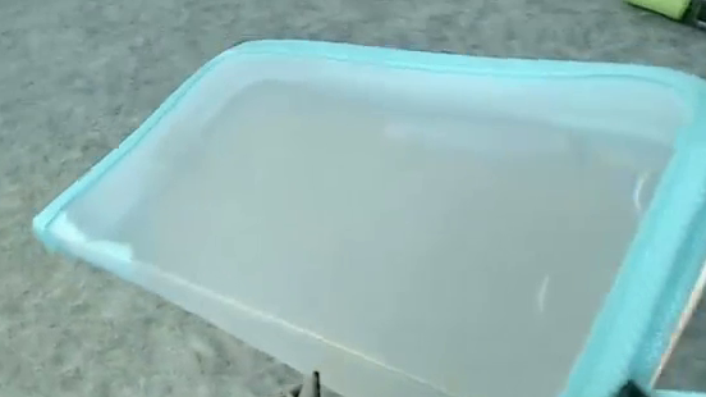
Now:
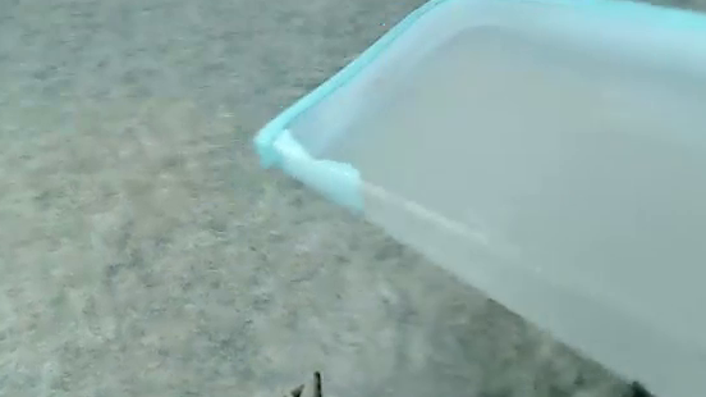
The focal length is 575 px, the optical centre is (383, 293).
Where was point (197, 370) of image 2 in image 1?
out of view
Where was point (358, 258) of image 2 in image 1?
[165, 315]
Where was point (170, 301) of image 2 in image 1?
out of view
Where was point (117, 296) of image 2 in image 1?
out of view
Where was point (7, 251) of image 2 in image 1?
out of view
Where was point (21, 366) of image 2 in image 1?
out of view
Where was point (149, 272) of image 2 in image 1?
out of view
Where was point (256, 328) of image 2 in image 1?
out of view
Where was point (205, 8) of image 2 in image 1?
out of view
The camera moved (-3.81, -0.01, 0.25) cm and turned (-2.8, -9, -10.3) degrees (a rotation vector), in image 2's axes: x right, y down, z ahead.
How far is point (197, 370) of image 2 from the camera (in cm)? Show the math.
In image 1: out of view, so can't triangulate
Depth ~ 23.1 cm
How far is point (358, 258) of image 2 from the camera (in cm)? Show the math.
In image 1: (165, 315)
Lens distortion: small
With the camera's turn undone = (165, 315) rotated by (2.8, 9, 10.3) degrees = (265, 257)
Parallax in x = 265 - 358 = -93 px
Pixels from centre = 265 - 383 = -118 px
Depth = (focal length * move right - pixels from centre * move ahead) / parallax = (575 * (-3.81) - (-118) * 0.25) / (-93) = (-2190.75 - (-29.5)) / (-93) = -2161.25 / (-93) = 23.2 cm
